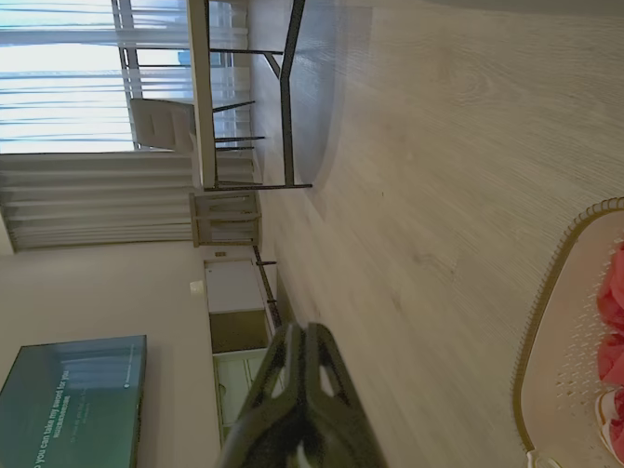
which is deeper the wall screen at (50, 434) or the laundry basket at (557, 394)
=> wall screen
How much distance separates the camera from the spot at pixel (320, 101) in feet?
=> 5.9
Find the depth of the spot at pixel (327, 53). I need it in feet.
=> 5.4
